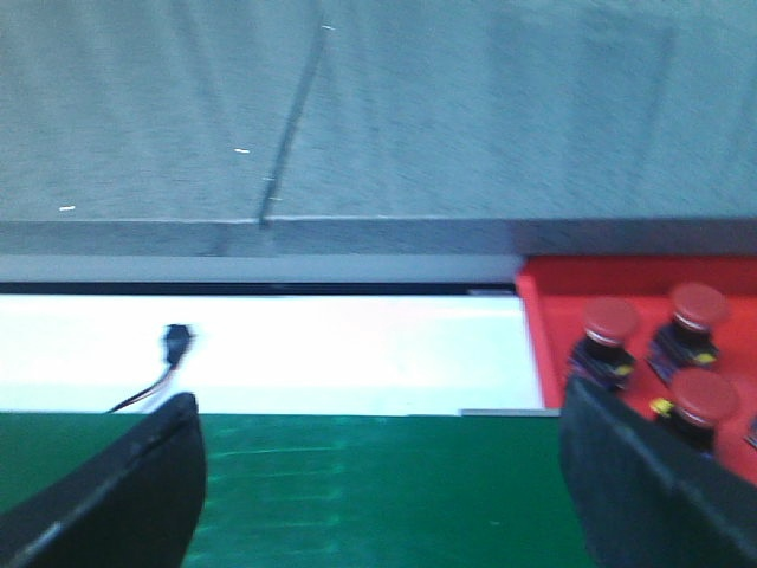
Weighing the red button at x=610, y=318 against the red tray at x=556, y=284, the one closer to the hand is the red button.
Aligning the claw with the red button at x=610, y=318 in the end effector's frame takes 15.5 cm right and 9.9 cm down.
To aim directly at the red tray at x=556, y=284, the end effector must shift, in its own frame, down.
